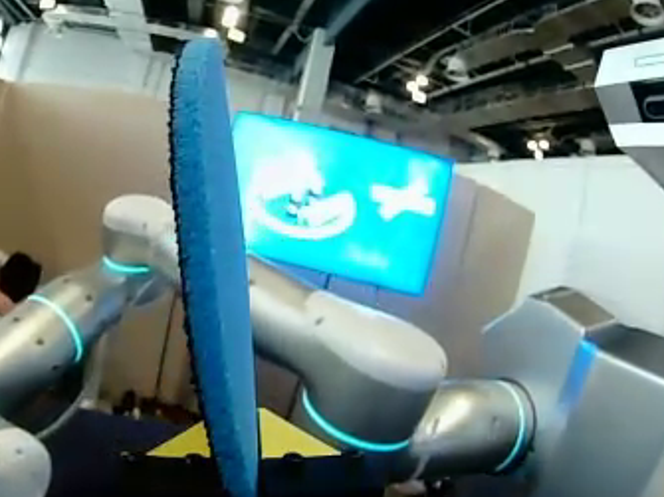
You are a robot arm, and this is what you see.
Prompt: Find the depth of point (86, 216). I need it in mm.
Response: Approximately 2123 mm.

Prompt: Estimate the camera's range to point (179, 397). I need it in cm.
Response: About 233.3 cm.

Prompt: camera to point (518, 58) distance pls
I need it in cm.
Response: That's 530.5 cm.

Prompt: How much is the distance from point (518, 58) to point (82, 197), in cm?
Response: They're about 588.0 cm apart.

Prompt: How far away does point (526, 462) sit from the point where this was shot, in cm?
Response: 44.0 cm, roughly.

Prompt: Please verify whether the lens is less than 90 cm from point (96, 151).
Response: no

